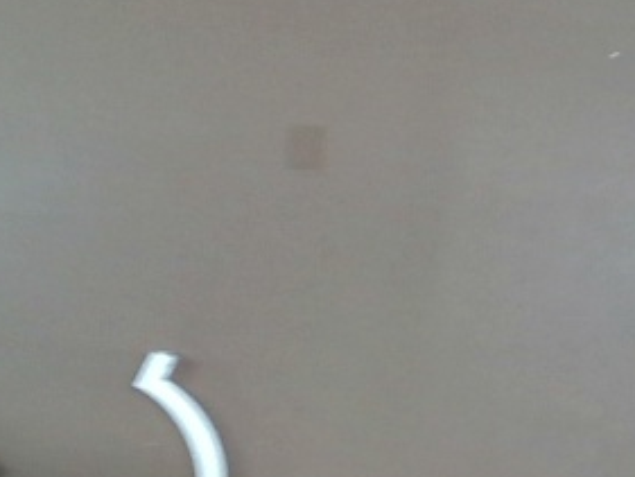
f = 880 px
Camera-to-point (285, 19) range?
=> around 61.2 centimeters
How far off is point (593, 469) from whoever took this picture?
=> around 56.5 centimeters
Estimate how far point (46, 365) lies from point (593, 469) in the physical scene.
=> around 37.7 centimeters
Can you tell if point (294, 50) is more than 100 centimeters away from the camera? (yes/no)
=> no
